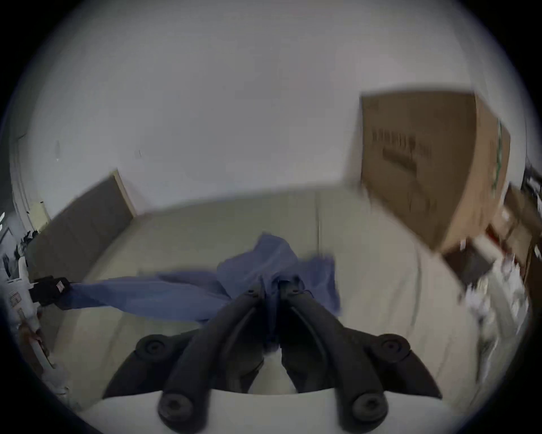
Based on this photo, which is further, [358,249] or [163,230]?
[163,230]

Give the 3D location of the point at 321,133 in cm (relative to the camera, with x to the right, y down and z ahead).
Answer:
(24.2, -40.2, 68.3)

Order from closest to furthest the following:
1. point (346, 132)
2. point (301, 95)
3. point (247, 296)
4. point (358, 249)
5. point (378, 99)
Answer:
1. point (247, 296)
2. point (358, 249)
3. point (378, 99)
4. point (301, 95)
5. point (346, 132)

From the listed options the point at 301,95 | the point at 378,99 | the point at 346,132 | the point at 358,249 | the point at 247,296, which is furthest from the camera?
the point at 346,132

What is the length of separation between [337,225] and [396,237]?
0.631ft

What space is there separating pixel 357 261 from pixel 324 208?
0.853ft

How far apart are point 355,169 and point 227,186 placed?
0.712 m

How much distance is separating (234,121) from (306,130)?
341 millimetres

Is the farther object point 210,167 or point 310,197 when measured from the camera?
point 210,167

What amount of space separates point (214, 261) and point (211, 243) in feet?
0.281

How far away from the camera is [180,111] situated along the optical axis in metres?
0.600

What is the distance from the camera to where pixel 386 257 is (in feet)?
1.091

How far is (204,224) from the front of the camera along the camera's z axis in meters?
0.602

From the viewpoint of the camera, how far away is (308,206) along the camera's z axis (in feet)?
1.931

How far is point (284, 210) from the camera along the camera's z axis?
0.591 m

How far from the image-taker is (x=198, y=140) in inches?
27.33

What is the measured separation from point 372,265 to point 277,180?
0.619 meters

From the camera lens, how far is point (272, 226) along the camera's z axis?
0.524 m

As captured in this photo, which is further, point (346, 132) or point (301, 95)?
point (346, 132)

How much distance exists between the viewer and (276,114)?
638 mm

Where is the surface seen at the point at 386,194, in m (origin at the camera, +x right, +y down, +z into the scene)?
(0.499, -0.099, 0.574)

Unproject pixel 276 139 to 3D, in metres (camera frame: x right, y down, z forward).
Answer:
(0.028, -0.369, 0.704)

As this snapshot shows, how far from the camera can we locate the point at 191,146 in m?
0.709
